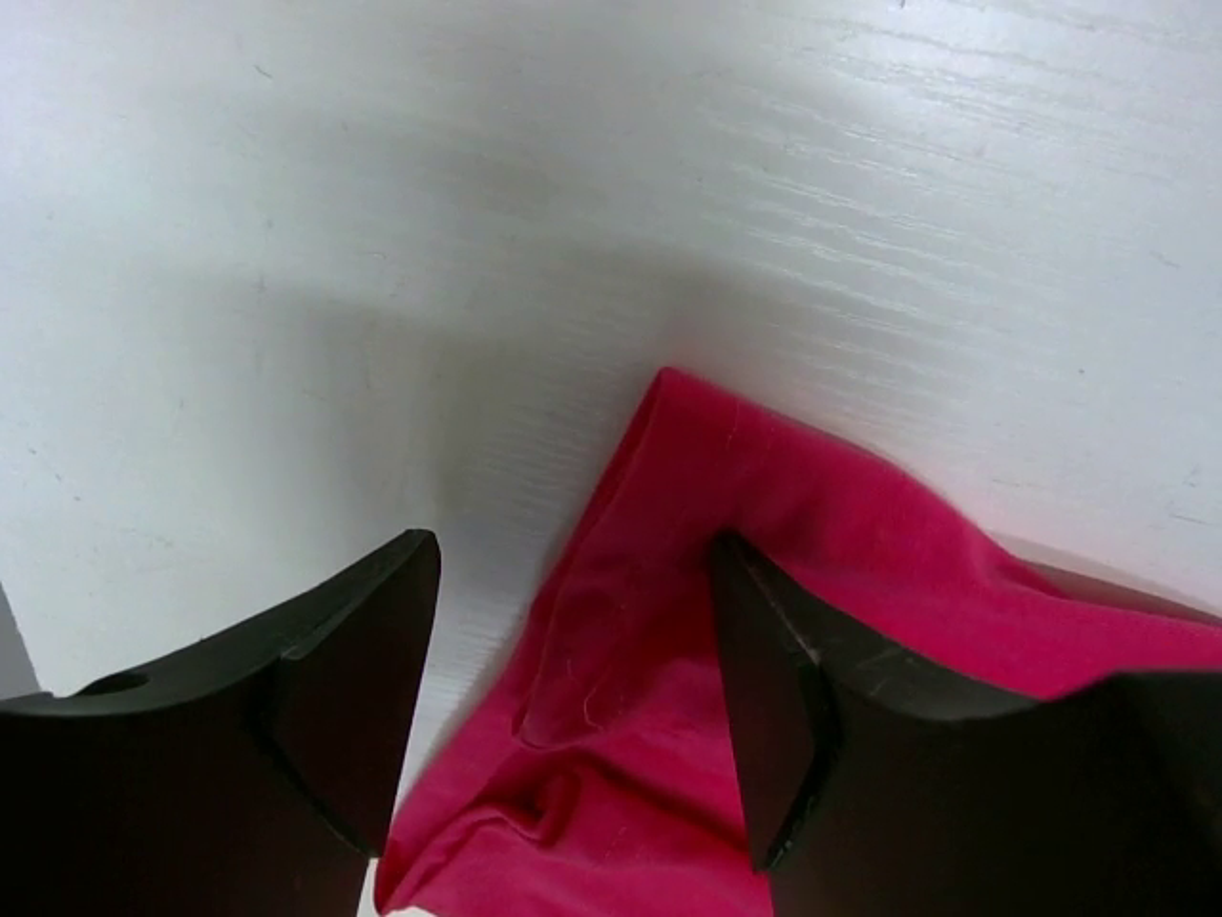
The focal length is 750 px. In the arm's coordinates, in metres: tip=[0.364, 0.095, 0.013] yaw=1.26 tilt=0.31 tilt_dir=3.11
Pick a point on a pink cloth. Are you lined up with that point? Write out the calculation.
Pink cloth: at (583, 793)
Spot straight below the gripper: (569, 550)
Offset right in the image ≈ 0.003 m
Offset up in the image ≈ -0.072 m
Image right, in the arm's axes = (cos(yaw), sin(yaw)) = (cos(1.26), sin(1.26)) = (0.306, 0.952)
Image up, in the arm's axes = (-sin(yaw), cos(yaw)) = (-0.952, 0.306)
Move = offset right × image right + offset up × image up = 0.003 × (0.306, 0.952) + (-0.072) × (-0.952, 0.306) = (0.069, -0.019) m
Target = tip + move = (0.364, 0.095) + (0.069, -0.019) = (0.433, 0.076) m
Length of the move = √(0.069² + (-0.019)²) = 0.072 m
Lined up (within 0.02 m)? 0.072 ≥ 0.02, so no
